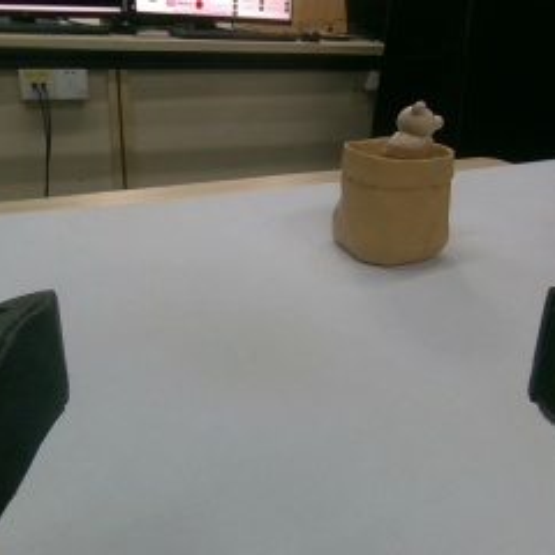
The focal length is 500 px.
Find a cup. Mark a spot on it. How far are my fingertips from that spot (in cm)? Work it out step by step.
Where the fingertips would meet: pixel (293, 306), depth ≈ 11.2 cm
Cup: pixel (394, 202), depth ≈ 33.0 cm
Ahead = object depth - fingertip depth = 33.0 - 11.2 = 21.8 cm
Right of the fingertips ≈ 8.7 cm
Down from the fingertips ≈ -5.6 cm
Straight-line distance = √(ahead² + right² + down²) = √(21.8² + 8.7² + (-5.6)²) = 24.1 cm
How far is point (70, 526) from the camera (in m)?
0.167
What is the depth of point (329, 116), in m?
1.763
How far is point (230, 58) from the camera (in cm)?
151.4
